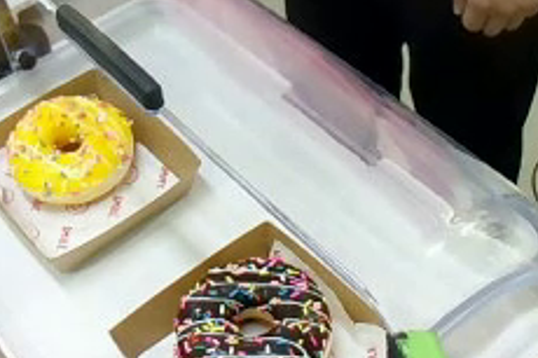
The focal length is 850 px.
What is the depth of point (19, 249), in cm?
61.7
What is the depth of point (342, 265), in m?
0.532
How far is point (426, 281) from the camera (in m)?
0.504
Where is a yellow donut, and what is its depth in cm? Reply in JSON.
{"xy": [73, 141], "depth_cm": 63.2}
